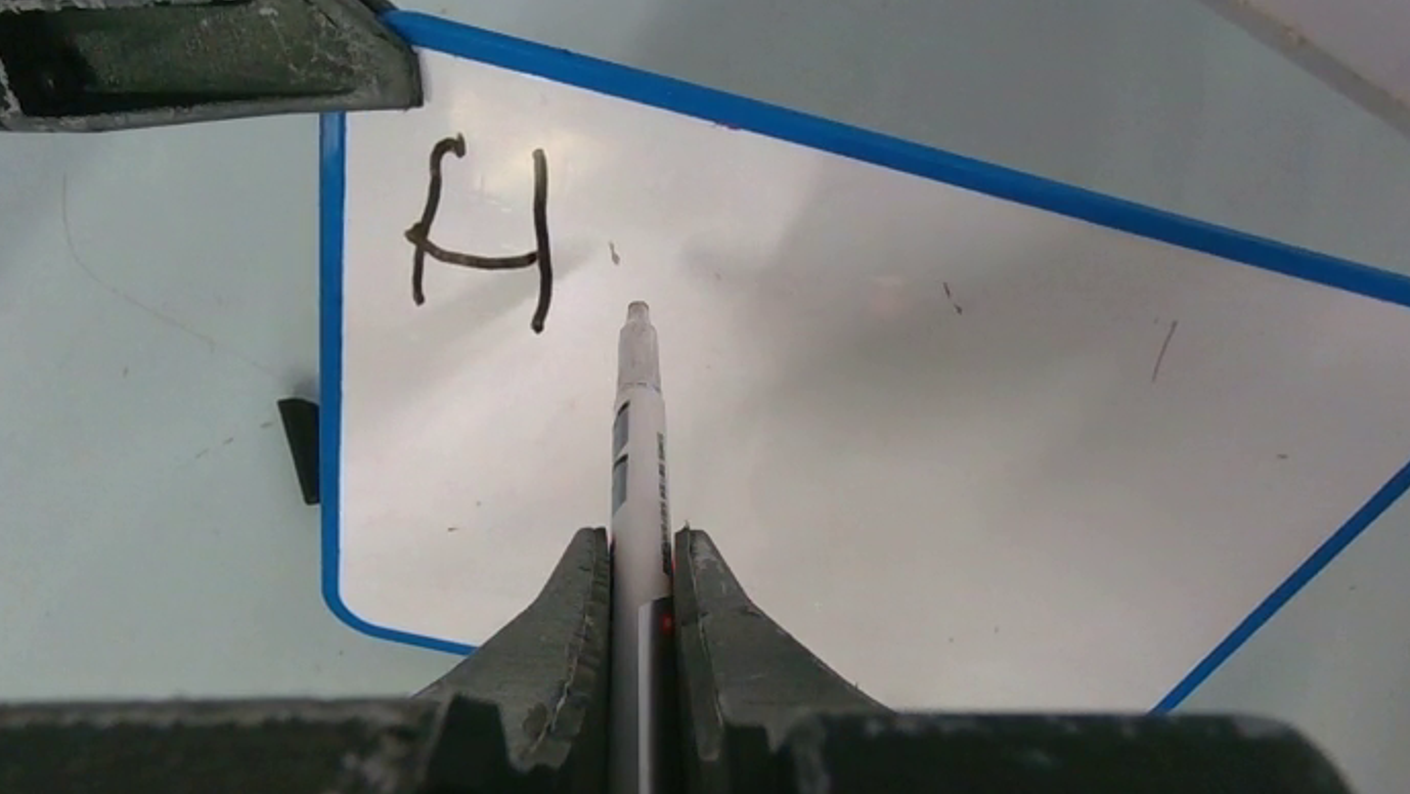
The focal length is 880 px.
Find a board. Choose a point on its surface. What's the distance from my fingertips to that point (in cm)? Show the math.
Where the fingertips would meet: at (646, 551), depth ≈ 14.9 cm
Board: at (919, 426), depth ≈ 24.2 cm
Forward = object depth - fingertip depth = 24.2 - 14.9 = 9.3 cm
Right of the fingertips ≈ 7.5 cm
Down from the fingertips ≈ -2.3 cm
Straight-line distance = √(forward² + right² + down²) = √(9.3² + 7.5² + (-2.3)²) = 12.2 cm
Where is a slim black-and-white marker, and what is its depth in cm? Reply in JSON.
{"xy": [637, 447], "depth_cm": 16.0}
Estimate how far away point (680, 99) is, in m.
0.191
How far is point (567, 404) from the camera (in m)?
0.247
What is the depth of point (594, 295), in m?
0.225
